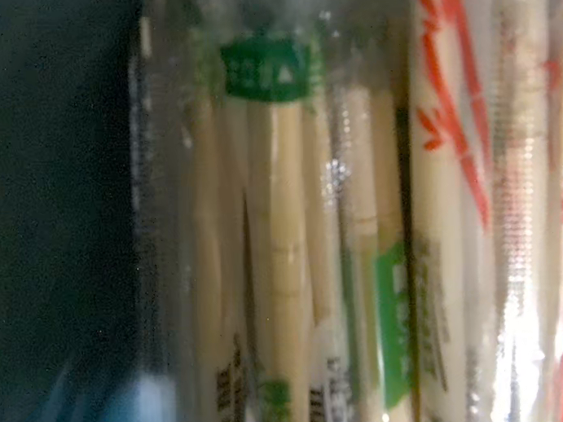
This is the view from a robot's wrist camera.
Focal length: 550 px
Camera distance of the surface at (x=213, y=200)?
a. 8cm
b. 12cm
a.
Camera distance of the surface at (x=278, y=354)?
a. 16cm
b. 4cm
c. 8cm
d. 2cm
c.
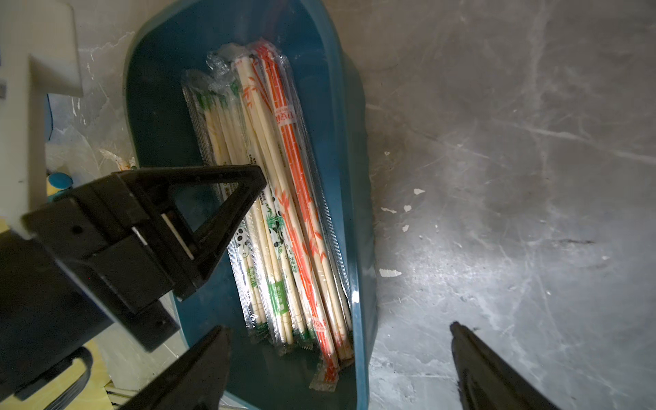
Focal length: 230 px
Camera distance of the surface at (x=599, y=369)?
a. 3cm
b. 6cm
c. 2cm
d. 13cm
d.
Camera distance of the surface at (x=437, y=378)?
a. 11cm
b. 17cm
b.
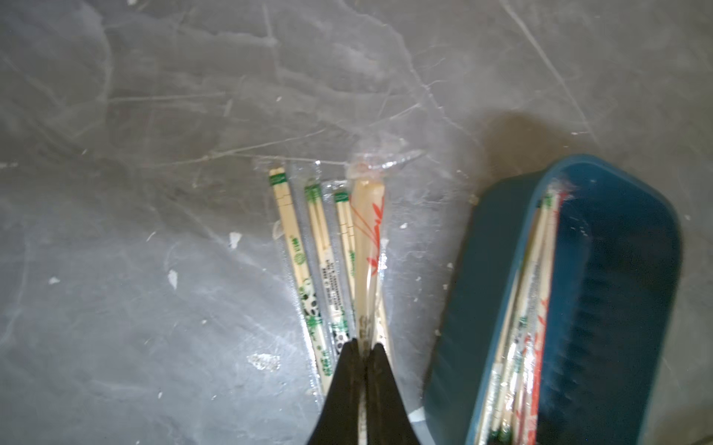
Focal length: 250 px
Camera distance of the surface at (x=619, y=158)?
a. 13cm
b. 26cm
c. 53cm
b.
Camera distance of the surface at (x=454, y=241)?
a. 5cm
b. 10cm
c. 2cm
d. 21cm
d.
